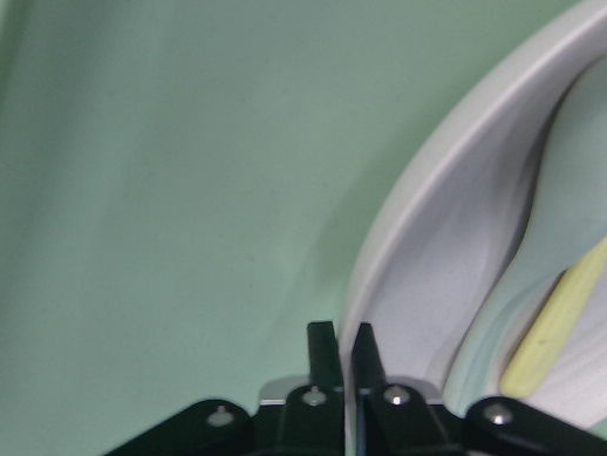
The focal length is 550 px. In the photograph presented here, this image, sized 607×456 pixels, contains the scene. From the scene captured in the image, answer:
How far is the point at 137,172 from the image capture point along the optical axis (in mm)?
133

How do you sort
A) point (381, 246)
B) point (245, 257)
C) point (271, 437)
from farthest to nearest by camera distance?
1. point (245, 257)
2. point (381, 246)
3. point (271, 437)

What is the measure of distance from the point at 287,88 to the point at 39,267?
3.01 inches

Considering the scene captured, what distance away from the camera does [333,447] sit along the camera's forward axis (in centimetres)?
9.6

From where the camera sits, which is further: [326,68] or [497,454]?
[326,68]

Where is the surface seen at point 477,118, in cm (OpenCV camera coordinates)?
(4.2, -2.6, 13.2)

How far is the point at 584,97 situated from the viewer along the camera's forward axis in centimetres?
14.3

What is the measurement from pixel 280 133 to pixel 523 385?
151 millimetres

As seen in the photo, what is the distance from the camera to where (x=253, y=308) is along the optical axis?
174mm

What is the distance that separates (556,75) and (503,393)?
141mm

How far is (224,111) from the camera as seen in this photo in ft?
0.437

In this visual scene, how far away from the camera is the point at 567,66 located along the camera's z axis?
0.136m

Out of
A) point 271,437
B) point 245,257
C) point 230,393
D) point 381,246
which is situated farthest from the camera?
point 230,393

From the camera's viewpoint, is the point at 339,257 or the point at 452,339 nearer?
the point at 339,257

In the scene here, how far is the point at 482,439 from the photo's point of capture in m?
0.104

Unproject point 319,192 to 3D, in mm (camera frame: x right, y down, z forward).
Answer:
(5, -10, 158)

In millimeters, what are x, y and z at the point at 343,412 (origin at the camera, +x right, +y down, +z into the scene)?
(8, 37, 110)

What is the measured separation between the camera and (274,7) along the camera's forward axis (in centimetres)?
12.4

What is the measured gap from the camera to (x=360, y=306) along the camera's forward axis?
0.140 metres

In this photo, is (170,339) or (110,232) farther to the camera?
(170,339)

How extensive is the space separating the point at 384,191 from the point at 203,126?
2.42 inches

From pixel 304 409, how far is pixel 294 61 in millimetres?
80

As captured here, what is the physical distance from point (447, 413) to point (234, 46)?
0.300 feet
